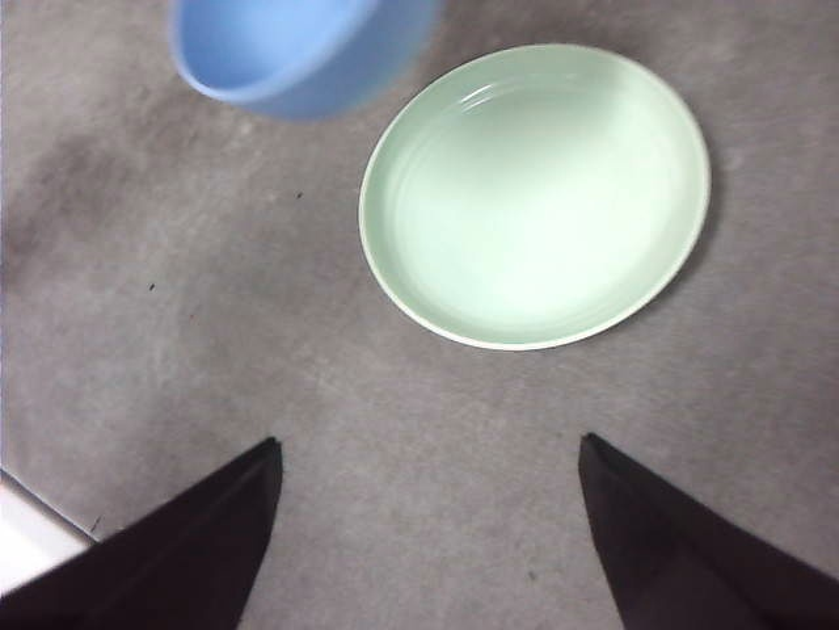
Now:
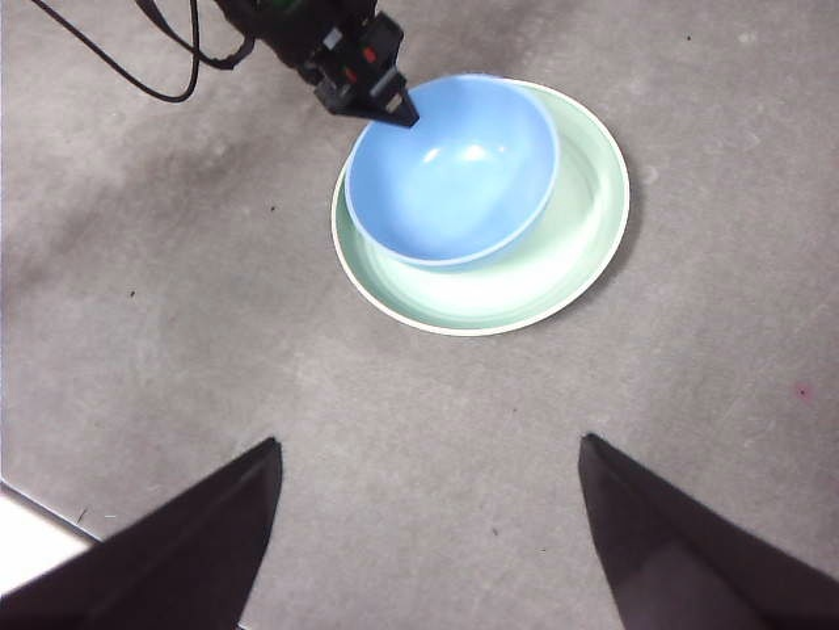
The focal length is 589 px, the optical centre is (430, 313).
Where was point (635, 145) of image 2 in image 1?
[715, 123]
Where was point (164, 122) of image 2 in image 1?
[189, 99]
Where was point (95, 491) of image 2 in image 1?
[109, 498]
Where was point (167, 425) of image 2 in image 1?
[182, 432]
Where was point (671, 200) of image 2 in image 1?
[758, 190]
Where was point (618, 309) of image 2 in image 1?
[687, 321]
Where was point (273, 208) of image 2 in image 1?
[300, 194]
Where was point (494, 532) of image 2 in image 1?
[532, 577]
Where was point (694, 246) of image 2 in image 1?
[784, 247]
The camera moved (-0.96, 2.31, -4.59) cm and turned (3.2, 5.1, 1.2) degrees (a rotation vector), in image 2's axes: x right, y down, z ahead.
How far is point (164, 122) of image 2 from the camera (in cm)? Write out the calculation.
Same point in image 1: (189, 99)
Lens distortion: small
With the camera's turn undone = (189, 99) rotated by (-3.2, -5.1, -1.2) degrees = (126, 133)
Shift in x = 126 - 164 = -38 px
Pixels from centre = 126 - 430 = -304 px
Depth = (focal length * move right - pixels from centre * move ahead) / shift = (589 * (-0.96) - (-304) * (-4.59)) / (-38) = (-565.44 - 1395.36) / (-38) = -1960.8 / (-38) = 51.6 cm
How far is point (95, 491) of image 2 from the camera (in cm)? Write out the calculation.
Same point in image 1: (109, 498)
Lens distortion: small
With the camera's turn undone = (109, 498) rotated by (-3.2, -5.1, -1.2) degrees = (34, 554)
Shift in y = 554 - 491 = 63 px
Pixels from centre = 554 - 313 = 241 px
Depth = (focal length * move down - pixels from centre * move ahead) / shift = (589 * 2.31 - 241 * (-4.59)) / 63 = (1360.59 - (-1106.19)) / 63 = 2466.78 / 63 = 39.2 cm
